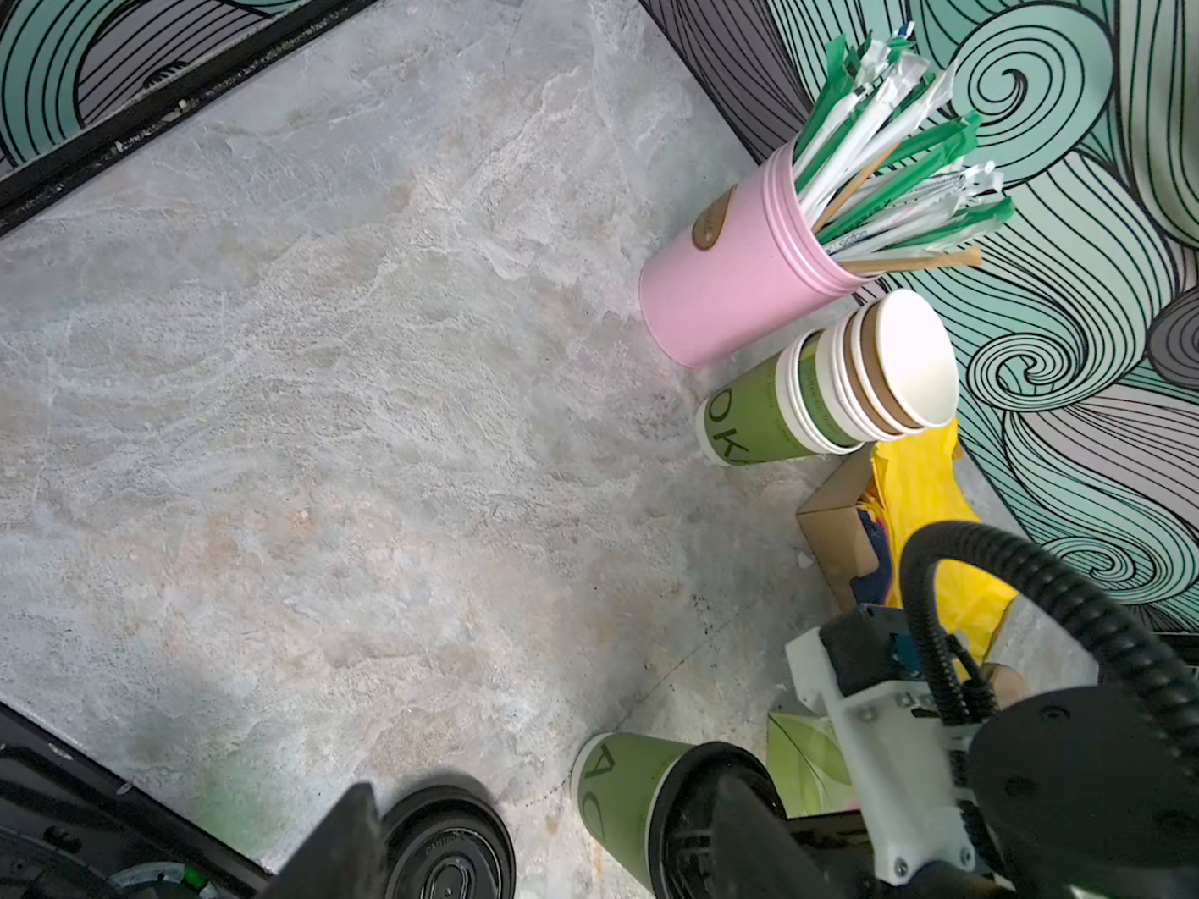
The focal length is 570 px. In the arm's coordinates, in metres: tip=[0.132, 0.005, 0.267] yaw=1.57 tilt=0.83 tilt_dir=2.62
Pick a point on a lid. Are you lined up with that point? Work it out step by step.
Lid: pixel (449, 846)
Where the gripper would land if lowered straight down: (323, 669)
Offset right in the picture ≈ 0.069 m
Offset up in the picture ≈ -0.089 m
Picture right, in the arm's axes = (cos(yaw), sin(yaw)) = (cos(1.57), sin(1.57)) = (0.001, 1.000)
Picture up, in the arm's axes = (-sin(yaw), cos(yaw)) = (-1.000, 0.001)
Move = offset right × picture right + offset up × picture up = 0.069 × (0.001, 1.000) + (-0.089) × (-1.000, 0.001) = (0.089, 0.069) m
Goal = tip + move = (0.132, 0.005) + (0.089, 0.069) = (0.221, 0.074) m
Distance to move = √(0.089² + 0.069²) = 0.113 m
Lined up (within 0.02 m)? 0.113 ≥ 0.02, so no
